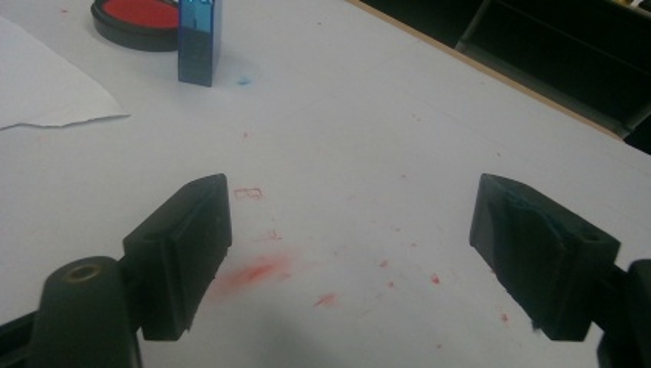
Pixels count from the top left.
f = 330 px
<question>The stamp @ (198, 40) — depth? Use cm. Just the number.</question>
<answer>20.0</answer>
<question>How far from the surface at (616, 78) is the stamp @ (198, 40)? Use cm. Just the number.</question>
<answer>161.5</answer>
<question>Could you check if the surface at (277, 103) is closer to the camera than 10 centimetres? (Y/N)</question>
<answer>N</answer>
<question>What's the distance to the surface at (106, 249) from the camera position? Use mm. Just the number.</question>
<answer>130</answer>
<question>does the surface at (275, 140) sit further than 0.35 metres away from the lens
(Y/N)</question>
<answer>N</answer>
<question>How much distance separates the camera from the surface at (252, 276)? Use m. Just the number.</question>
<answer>0.139</answer>
